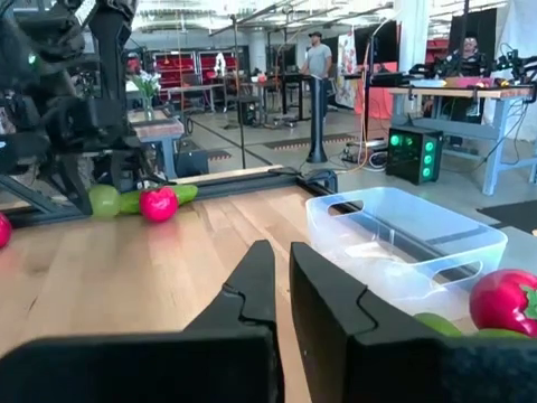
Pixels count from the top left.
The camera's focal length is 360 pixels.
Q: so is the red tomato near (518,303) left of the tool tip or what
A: no
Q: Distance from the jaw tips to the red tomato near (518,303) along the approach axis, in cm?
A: about 15.5 centimetres
